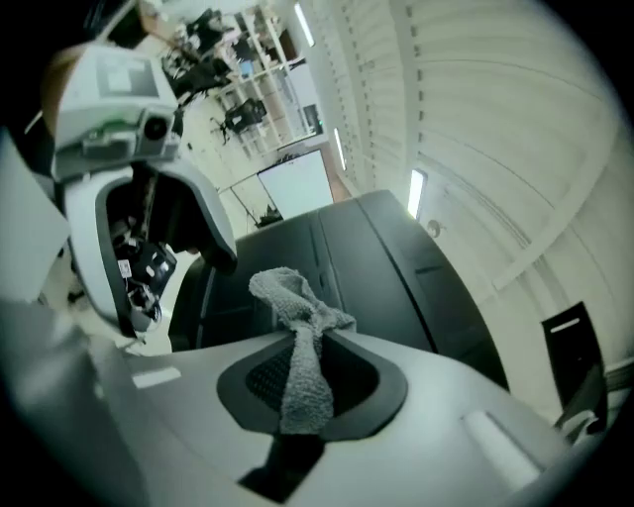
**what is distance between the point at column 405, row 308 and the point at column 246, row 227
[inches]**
122.3 inches

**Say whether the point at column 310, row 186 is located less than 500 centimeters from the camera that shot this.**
yes

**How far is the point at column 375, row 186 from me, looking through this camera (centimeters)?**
334.3 centimeters

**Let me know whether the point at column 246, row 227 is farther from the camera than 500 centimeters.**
no

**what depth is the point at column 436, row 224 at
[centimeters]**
131.0 centimeters

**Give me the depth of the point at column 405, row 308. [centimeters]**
20.9 centimeters

